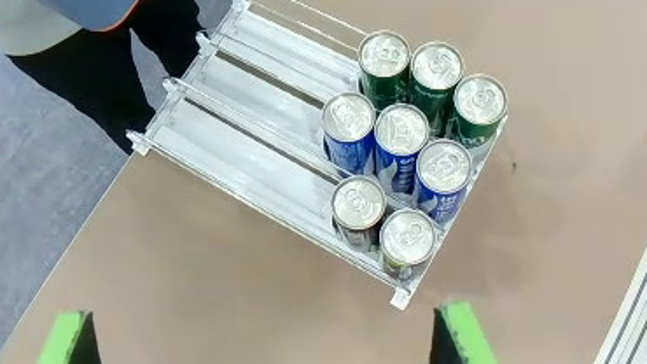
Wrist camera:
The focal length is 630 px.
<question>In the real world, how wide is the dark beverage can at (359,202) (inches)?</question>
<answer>1.8 inches</answer>
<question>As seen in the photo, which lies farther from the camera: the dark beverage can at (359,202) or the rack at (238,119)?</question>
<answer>That would be the rack.</answer>
